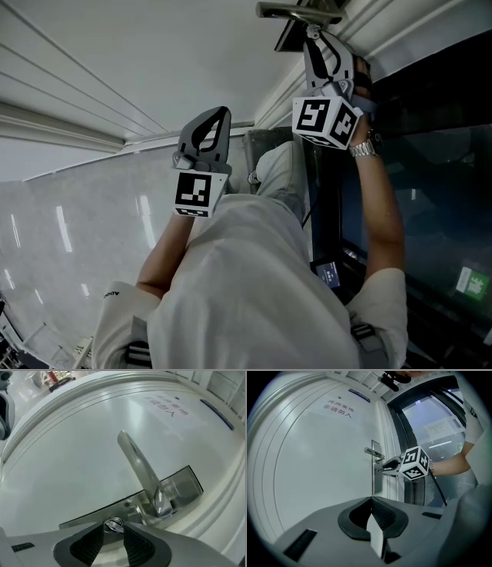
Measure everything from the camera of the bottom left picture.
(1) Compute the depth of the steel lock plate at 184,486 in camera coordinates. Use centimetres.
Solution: 14.6
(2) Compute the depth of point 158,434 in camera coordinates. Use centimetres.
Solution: 21.5
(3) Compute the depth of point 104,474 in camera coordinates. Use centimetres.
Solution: 17.2
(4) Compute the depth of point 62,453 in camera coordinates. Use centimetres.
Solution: 21.1
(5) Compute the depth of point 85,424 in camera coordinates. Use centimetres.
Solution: 25.9
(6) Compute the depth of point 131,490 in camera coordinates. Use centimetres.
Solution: 15.3
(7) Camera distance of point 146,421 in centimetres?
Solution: 24.0
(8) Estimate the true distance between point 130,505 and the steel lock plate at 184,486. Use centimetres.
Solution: 11.8
